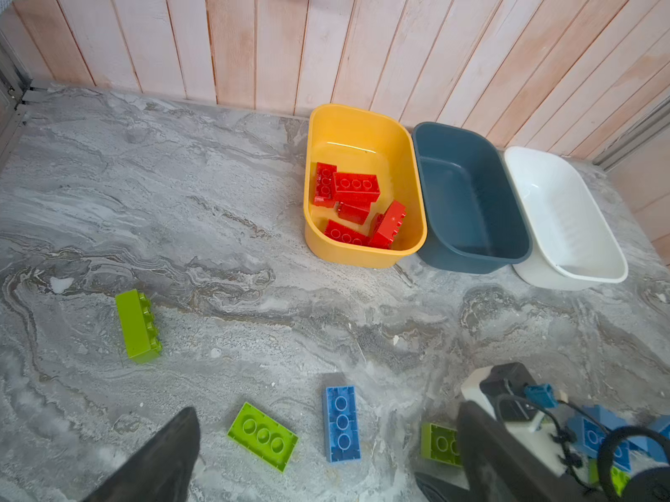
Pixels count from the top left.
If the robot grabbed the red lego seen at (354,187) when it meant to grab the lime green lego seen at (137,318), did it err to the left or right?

right

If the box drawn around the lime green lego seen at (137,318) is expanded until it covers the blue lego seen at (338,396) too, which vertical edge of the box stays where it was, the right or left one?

left

